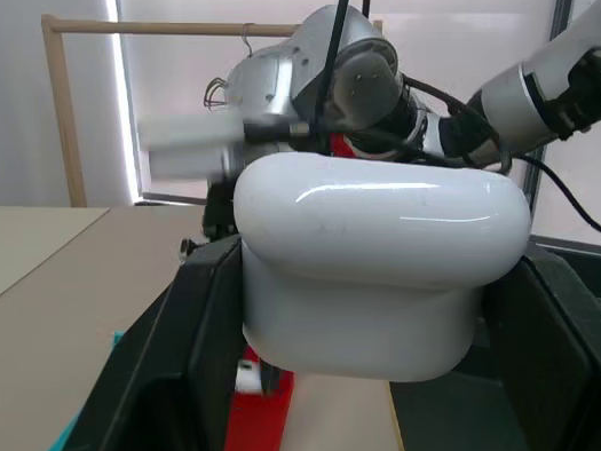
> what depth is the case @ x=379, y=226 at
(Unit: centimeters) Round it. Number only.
7
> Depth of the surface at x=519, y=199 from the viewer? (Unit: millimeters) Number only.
78
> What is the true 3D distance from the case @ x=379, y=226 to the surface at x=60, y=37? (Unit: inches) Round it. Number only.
46
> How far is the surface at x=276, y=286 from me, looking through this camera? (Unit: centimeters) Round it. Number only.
9
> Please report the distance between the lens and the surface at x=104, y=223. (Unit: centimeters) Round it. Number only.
67
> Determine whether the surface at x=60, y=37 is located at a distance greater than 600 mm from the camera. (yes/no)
yes
